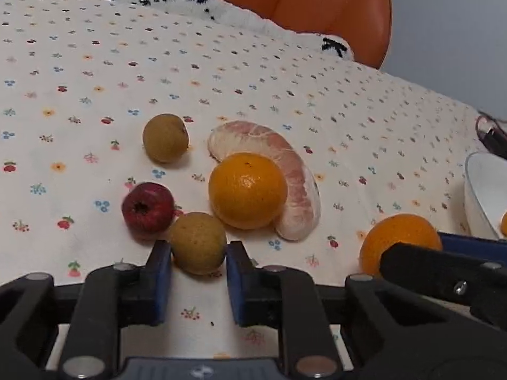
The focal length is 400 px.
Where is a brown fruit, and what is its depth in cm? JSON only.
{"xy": [165, 133], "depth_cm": 21.5}
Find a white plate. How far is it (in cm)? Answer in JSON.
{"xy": [499, 186], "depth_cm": 29.3}
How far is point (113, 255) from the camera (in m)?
0.166
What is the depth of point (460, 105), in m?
0.529
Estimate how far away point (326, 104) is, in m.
0.359
